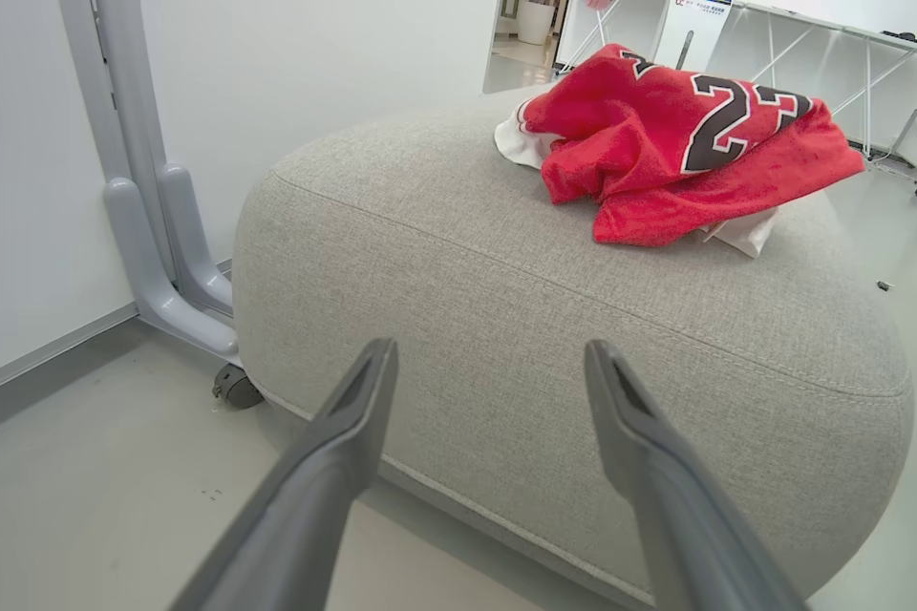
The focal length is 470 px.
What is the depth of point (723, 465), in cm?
28.1
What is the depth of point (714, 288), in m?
0.298
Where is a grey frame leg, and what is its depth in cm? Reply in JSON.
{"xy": [143, 240], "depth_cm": 54.0}
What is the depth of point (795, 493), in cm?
27.6
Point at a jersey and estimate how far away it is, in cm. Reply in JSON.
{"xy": [677, 134], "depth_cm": 29.8}
